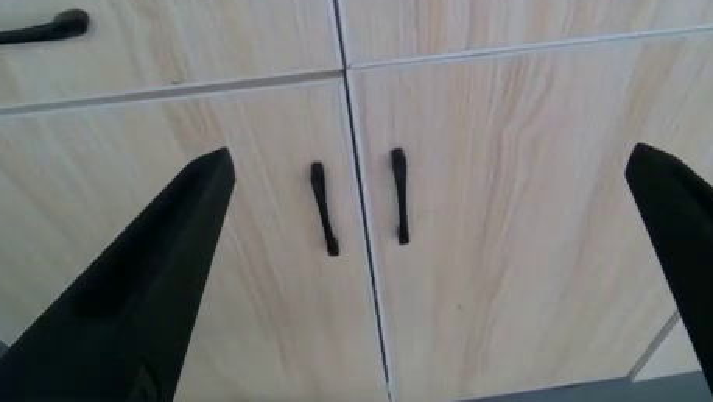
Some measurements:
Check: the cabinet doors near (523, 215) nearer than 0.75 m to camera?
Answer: yes
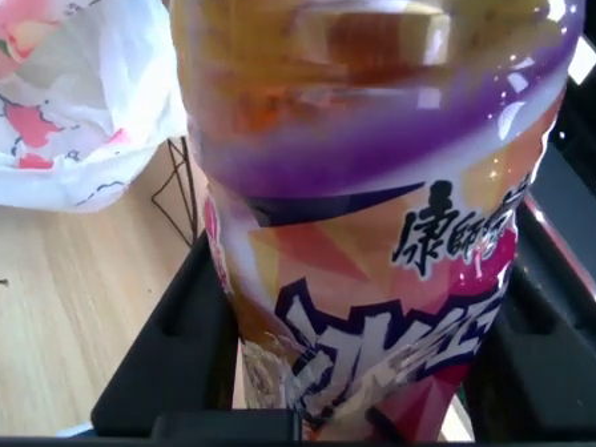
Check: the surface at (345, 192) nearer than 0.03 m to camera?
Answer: no
